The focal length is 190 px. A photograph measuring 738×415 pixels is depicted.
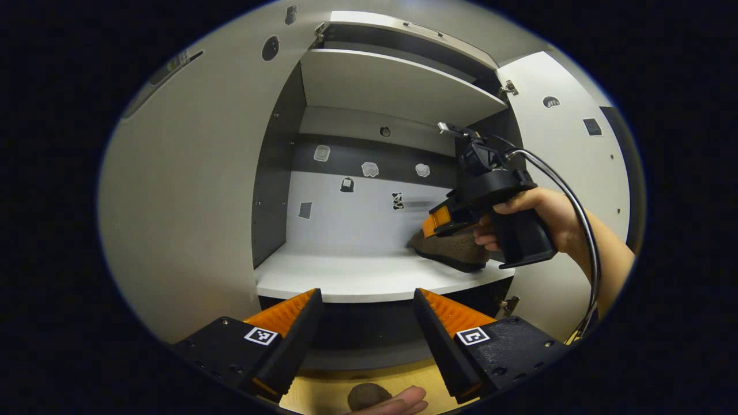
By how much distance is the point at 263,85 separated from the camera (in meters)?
0.122

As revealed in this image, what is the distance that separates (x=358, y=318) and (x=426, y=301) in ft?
1.142

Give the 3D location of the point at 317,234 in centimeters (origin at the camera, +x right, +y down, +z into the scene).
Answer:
(-13.1, 7.1, 45.6)

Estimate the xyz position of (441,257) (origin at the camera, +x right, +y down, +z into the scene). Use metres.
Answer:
(0.152, 0.112, 0.352)

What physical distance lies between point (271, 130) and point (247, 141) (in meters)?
0.117

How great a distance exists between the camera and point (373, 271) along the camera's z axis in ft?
0.958

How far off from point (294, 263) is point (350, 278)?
106 mm

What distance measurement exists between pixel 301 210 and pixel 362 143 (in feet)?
0.843

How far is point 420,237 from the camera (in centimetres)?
42.3

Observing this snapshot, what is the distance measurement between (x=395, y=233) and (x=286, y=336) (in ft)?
1.454

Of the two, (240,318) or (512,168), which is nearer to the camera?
(240,318)

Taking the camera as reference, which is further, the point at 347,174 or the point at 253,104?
the point at 347,174

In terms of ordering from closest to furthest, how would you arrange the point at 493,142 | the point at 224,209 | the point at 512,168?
the point at 224,209, the point at 512,168, the point at 493,142

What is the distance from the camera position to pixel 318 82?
32.3 cm

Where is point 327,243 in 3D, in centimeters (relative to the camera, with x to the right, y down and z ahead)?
(-10.7, 9.7, 46.3)

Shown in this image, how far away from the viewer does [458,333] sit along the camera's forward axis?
6.8 centimetres

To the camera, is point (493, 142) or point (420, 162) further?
point (420, 162)

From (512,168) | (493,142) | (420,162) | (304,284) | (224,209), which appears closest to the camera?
(224,209)

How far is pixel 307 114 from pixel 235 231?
1.436ft

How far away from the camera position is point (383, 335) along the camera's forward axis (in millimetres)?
330

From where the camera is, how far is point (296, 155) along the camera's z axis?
43.0cm

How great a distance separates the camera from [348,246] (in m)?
0.469

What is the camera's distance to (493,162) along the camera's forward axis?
0.207 meters
